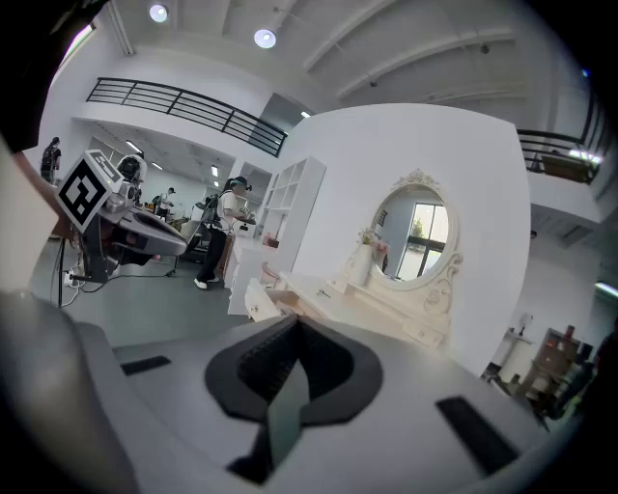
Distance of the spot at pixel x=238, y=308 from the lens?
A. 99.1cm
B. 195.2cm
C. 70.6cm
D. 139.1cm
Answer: D. 139.1cm
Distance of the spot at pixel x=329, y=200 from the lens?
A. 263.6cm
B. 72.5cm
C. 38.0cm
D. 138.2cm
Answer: D. 138.2cm
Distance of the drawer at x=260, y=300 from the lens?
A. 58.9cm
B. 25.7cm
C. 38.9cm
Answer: A. 58.9cm
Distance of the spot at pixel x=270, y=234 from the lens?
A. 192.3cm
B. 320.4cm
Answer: A. 192.3cm
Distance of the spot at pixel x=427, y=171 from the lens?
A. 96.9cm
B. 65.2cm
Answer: B. 65.2cm
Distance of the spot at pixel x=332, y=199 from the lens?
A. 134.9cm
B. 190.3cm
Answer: A. 134.9cm
